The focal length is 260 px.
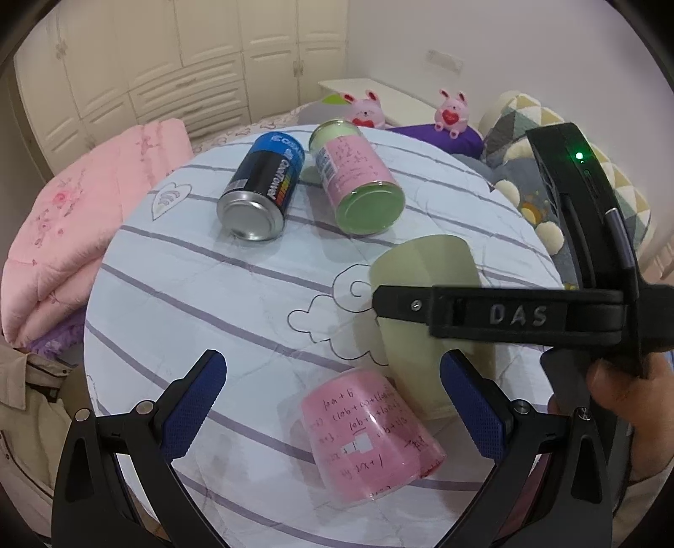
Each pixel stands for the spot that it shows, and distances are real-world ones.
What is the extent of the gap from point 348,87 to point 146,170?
3.878ft

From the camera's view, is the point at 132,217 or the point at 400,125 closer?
the point at 132,217

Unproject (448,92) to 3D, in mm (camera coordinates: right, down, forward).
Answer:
(579, -918, 948)

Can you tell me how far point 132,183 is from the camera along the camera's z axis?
0.600 meters

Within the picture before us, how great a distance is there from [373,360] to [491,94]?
3.998 feet

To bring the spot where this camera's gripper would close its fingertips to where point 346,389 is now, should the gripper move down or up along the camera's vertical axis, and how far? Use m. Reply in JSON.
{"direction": "down", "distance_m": 0.021}

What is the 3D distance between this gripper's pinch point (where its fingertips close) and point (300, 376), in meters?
0.056

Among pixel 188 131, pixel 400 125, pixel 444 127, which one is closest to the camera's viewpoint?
pixel 444 127

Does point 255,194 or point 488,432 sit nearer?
point 488,432

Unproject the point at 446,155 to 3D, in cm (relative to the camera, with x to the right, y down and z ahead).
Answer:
(18.1, -19.1, 34.8)

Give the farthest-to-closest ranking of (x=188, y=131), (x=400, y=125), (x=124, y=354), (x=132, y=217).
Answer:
(x=188, y=131) > (x=400, y=125) > (x=132, y=217) > (x=124, y=354)

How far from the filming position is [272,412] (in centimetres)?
15.5

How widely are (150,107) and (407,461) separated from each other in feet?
6.389

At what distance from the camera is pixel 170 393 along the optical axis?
0.236 feet

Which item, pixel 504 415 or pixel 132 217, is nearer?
pixel 504 415

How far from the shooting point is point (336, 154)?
22.6 centimetres

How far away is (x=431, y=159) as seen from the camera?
0.329 m

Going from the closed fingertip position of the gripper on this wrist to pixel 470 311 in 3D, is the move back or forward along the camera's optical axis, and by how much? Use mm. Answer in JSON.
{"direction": "back", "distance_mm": 45}

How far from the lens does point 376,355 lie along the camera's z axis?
0.180 metres

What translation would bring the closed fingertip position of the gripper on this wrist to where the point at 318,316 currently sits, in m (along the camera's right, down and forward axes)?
(-0.009, -0.005, 0.067)

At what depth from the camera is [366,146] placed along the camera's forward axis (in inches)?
9.12

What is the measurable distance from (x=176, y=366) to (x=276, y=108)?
1.963 metres

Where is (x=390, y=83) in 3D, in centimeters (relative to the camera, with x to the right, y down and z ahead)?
(36.8, -120.3, 125.6)

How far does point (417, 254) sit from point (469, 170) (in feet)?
0.941

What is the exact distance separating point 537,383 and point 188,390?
0.249 m

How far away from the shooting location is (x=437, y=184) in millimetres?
295

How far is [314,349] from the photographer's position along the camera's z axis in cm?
18.2
